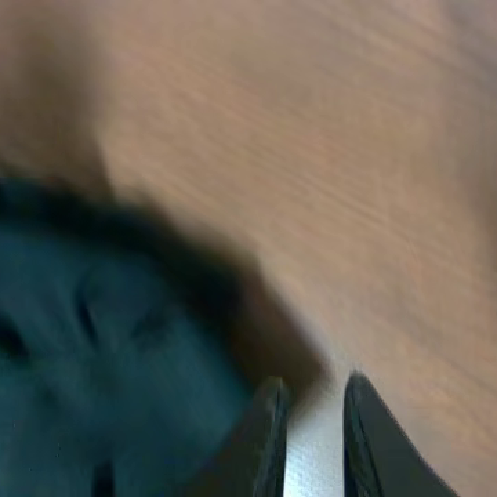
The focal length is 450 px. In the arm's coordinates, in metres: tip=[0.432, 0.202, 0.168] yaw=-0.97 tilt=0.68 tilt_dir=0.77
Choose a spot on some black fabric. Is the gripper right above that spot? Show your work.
Black fabric: at (75, 391)
Going straight down, the gripper lands at: (356, 375)
Error right in the image ~ -0.178 m
Error up in the image ~ -0.011 m
Image right, in the arm's axes = (cos(yaw), sin(yaw)) = (cos(-0.97), sin(-0.97)) = (0.565, -0.825)
Image up, in the arm's axes = (-sin(yaw), cos(yaw)) = (0.825, 0.565)
Move = error right * image right + error up * image up = -0.178 * (0.565, -0.825) + (-0.011) * (0.825, 0.565) = (-0.110, 0.141) m
Target = tip + move = (0.432, 0.202) + (-0.110, 0.141) = (0.322, 0.343) m
Distance to move = sqrt((-0.110)**2 + 0.141**2) = 0.179 m
Lined up (within 0.02 m)? 0.179 >= 0.02, so no
